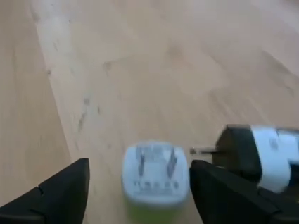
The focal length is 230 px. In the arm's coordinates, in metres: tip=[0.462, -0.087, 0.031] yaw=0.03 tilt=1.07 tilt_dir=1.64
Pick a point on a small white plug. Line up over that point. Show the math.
Small white plug: at (152, 181)
Where the gripper would land: (138, 166)
Error right in the picture ~ 0.005 m
Error up in the picture ~ -0.013 m
Picture right, in the arm's axes = (cos(yaw), sin(yaw)) = (cos(0.03), sin(0.03)) = (1.000, 0.030)
Picture up, in the arm's axes = (-sin(yaw), cos(yaw)) = (-0.030, 1.000)
Move = error right * picture right + error up * picture up = 0.005 * (1.000, 0.030) + (-0.013) * (-0.030, 1.000) = (0.005, -0.013) m
Target = tip + move = (0.462, -0.087) + (0.005, -0.013) = (0.467, -0.100) m
Length of the move = sqrt(0.005**2 + (-0.013)**2) = 0.014 m
Lined up already (within 0.02 m)? 0.014 < 0.02, so yes
